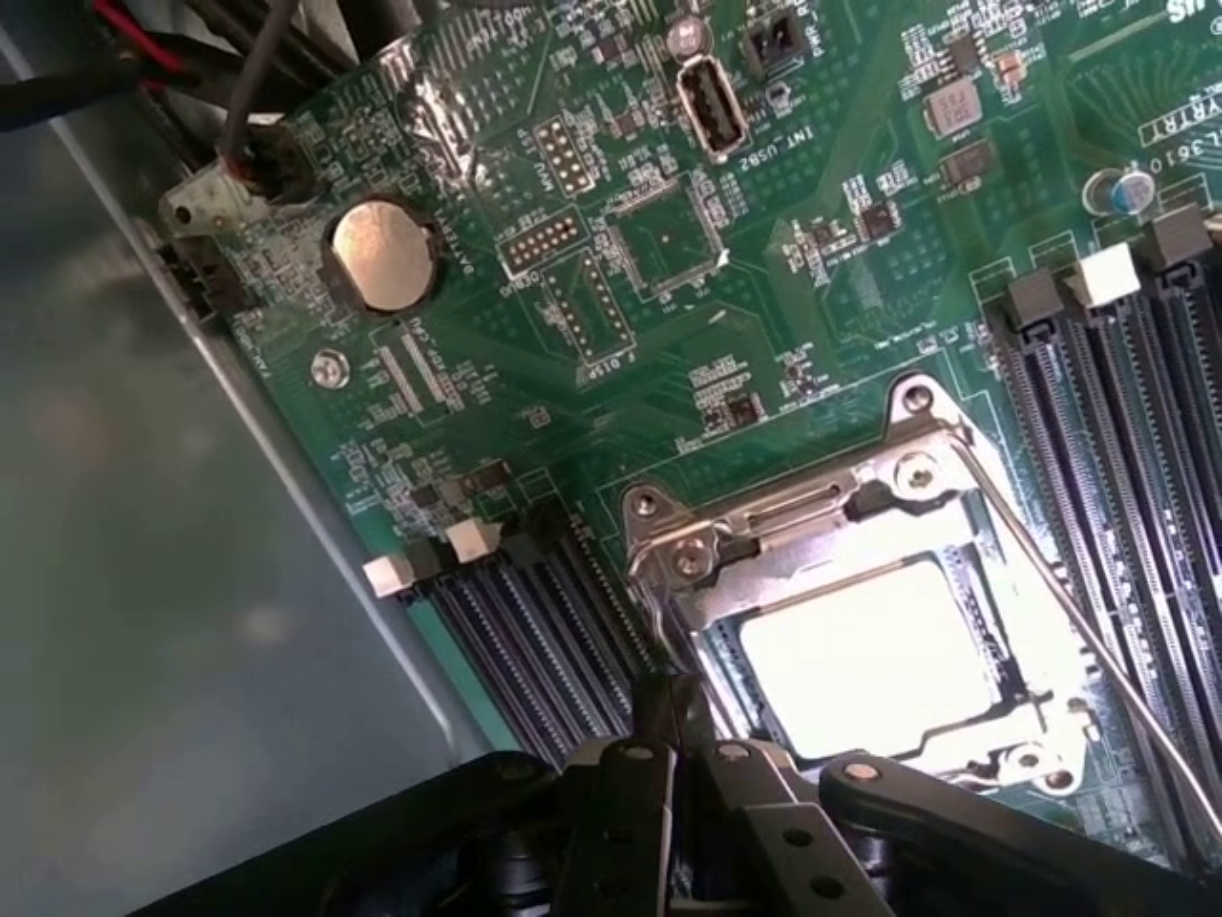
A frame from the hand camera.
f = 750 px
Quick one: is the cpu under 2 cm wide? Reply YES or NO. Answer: NO
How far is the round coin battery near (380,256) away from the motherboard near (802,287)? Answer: I'd say 7.8 cm.
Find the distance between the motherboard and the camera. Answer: Around 13.5 cm.
